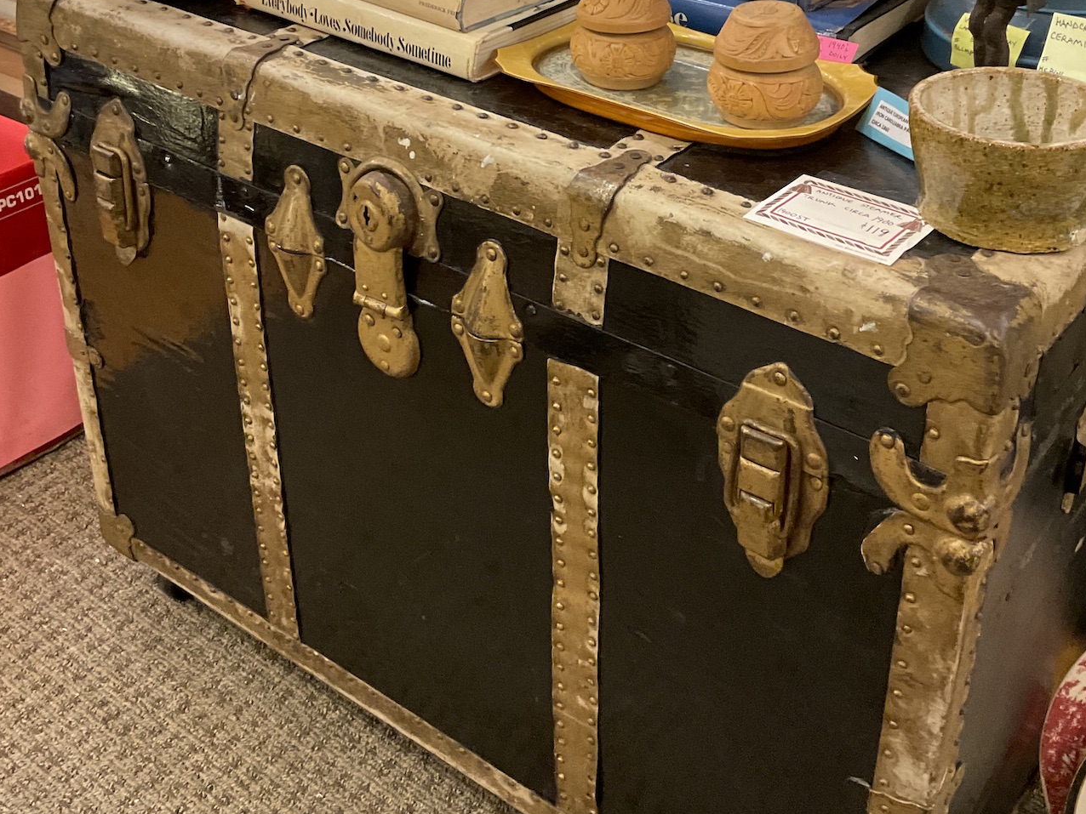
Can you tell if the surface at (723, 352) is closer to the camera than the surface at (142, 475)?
yes
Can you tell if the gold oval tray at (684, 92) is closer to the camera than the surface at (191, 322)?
yes
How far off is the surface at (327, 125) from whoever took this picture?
1.39m
